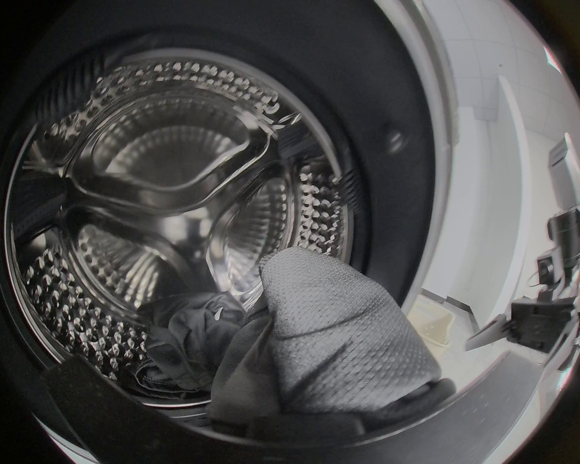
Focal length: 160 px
How far back from pixel <217, 348> is pixel <248, 138> along the optical axis in centimetres? Digits only.
12.2
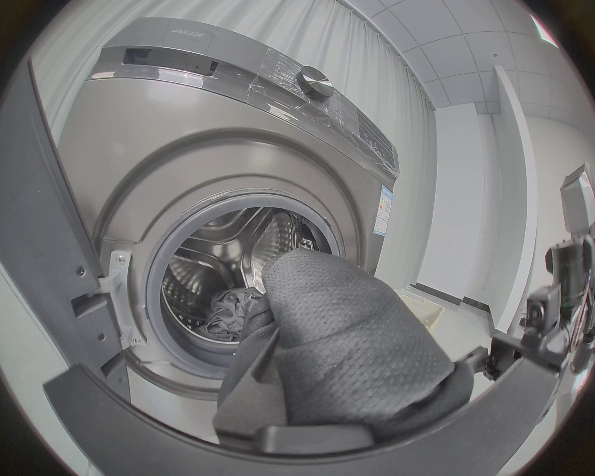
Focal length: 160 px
How far back from pixel <256, 122> is pixel <380, 235> along the optical axis in centimetres? Digits only.
19.9
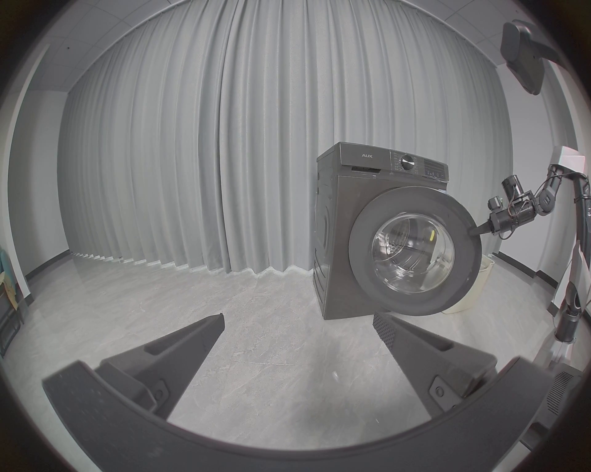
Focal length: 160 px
How far back from pixel <266, 303> is pixel <309, 212> along the optical axis in centimetres? Digits only.
17.7
